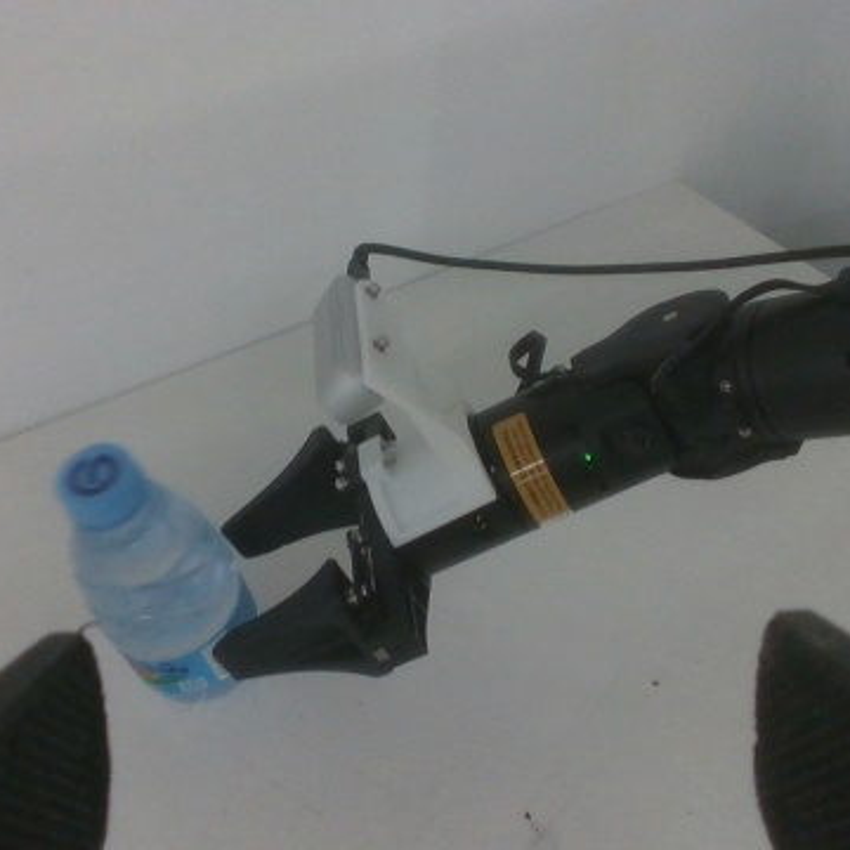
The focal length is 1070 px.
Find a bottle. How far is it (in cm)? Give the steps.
Pixel: (168, 598)
Edges: (97, 617), (208, 522)
Size in the image = √((208 − 97)² + (617 − 522)²) = 146 px
Physical size ≈ 6.7 cm
Distance = focal length × physical size ÷ size in the image = 1070 × 6.7 ÷ 146 = 49.1 cm
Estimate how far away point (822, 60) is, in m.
0.906
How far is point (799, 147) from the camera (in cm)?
96.3
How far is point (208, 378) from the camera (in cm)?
72.5
